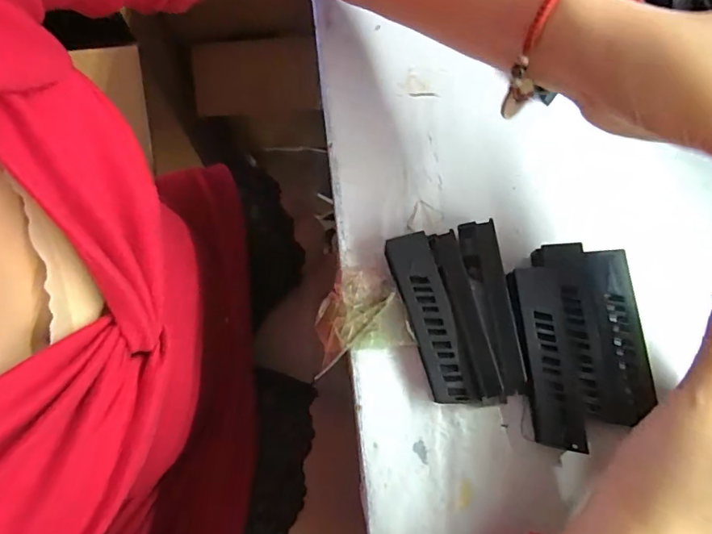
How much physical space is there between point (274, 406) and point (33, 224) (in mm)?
301

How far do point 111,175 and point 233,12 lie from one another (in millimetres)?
701

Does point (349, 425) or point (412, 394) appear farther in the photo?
point (349, 425)

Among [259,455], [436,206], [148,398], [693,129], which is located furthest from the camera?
[259,455]

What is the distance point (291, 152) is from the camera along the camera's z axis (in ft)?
3.777

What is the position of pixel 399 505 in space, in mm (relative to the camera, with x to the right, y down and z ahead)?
(22, 122, 248)

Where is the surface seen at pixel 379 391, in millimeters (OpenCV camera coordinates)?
(13, 69, 268)

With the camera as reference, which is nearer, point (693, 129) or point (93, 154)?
point (693, 129)

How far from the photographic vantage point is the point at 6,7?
191 millimetres

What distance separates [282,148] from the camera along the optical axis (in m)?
1.151

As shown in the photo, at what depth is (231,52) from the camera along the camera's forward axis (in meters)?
0.816

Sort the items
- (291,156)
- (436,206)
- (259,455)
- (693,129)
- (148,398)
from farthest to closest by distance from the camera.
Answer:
(291,156) > (259,455) > (436,206) > (148,398) > (693,129)

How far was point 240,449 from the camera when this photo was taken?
1.434 ft

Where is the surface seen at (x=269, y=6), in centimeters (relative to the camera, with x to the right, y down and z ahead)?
(-14.6, -44.0, 81.7)

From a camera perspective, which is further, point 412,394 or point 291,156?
point 291,156

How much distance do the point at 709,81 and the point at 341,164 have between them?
0.196 metres

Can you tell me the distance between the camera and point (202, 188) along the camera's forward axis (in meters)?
0.525

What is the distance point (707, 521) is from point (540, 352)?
9.8 centimetres

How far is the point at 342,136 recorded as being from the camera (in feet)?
1.057

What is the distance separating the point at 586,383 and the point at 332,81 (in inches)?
9.72

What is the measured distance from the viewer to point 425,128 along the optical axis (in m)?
0.323

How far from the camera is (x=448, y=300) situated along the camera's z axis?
0.266 m

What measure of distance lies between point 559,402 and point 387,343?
3.74 inches
